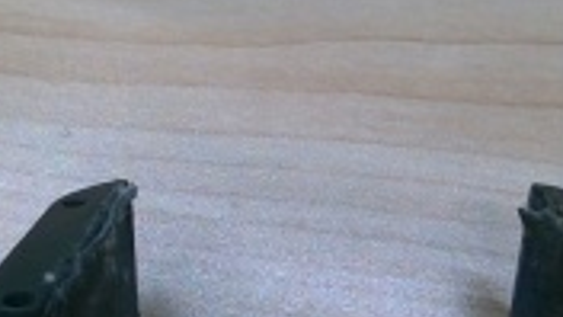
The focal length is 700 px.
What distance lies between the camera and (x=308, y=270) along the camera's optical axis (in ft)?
0.36

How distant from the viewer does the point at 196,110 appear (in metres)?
0.13

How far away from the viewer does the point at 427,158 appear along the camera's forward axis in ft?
0.40

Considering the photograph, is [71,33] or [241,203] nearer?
[241,203]

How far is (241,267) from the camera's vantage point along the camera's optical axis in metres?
0.11

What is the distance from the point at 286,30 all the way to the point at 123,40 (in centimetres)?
3.2

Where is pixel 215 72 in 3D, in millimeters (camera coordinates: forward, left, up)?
(132, 12, 16)

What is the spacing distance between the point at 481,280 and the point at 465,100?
36mm

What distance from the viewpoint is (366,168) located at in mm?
121

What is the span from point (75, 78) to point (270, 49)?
0.04 m

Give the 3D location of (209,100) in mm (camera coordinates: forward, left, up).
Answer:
(129, 13, 10)

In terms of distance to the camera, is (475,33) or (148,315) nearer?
(148,315)

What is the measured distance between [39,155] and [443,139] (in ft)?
0.23

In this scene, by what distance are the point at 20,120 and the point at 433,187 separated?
0.07 m

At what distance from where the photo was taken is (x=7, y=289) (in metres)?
0.06

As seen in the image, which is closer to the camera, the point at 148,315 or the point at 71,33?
the point at 148,315

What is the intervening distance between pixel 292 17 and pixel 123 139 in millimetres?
42

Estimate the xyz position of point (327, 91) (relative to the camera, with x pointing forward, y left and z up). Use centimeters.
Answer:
(13.0, -0.9, 1.2)

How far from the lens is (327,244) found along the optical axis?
113 millimetres

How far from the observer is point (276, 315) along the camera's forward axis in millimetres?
106

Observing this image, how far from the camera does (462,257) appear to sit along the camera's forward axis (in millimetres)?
112
